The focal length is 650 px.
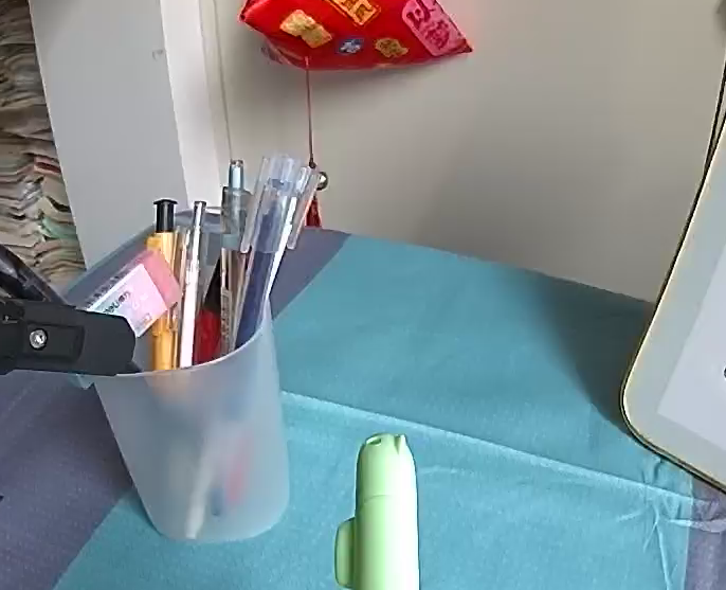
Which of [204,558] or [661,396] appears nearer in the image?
[204,558]

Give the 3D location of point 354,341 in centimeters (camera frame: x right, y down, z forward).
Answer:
(-0.5, 2.7, 37.9)

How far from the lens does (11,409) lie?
1.115 feet

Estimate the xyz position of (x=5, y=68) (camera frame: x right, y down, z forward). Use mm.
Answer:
(-570, -413, 922)

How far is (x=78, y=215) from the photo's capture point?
2.883ft

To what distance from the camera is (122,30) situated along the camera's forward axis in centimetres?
68.0

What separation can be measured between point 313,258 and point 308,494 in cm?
22.1

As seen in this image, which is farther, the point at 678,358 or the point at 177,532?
the point at 678,358

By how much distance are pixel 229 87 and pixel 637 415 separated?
60.9 centimetres

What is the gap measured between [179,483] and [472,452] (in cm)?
13.7

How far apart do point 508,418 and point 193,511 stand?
0.161m

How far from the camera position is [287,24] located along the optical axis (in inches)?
19.54

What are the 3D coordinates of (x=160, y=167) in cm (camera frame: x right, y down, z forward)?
(-24.2, -16.4, 76.3)

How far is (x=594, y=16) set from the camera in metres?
0.525

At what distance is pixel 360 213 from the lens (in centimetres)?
74.6

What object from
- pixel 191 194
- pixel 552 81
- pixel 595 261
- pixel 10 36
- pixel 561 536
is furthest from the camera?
pixel 10 36

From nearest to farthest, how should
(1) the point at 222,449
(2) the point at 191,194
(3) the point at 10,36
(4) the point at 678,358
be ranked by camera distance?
(1) the point at 222,449
(4) the point at 678,358
(2) the point at 191,194
(3) the point at 10,36

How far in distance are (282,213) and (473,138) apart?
470 mm

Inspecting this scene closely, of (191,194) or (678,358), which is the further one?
(191,194)

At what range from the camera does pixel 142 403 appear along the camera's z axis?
21.5cm

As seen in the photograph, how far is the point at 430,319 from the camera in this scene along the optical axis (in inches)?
15.70

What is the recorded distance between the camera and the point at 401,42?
0.559m

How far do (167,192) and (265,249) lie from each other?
0.612 metres
